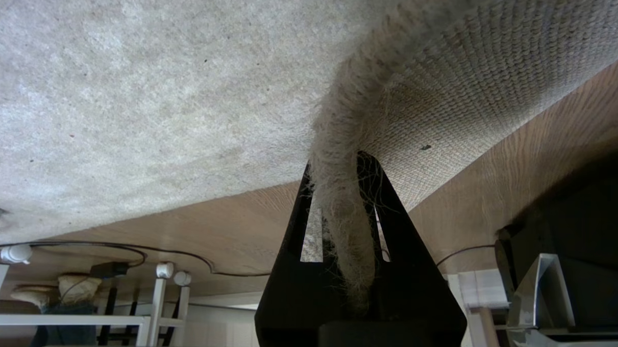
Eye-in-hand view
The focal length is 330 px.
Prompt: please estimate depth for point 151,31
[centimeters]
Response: 25.0 cm.

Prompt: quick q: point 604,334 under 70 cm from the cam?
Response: Yes.

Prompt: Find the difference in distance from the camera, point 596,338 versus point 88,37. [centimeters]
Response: 17.4 cm.

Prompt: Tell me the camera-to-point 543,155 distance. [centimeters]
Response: 45.0 cm.

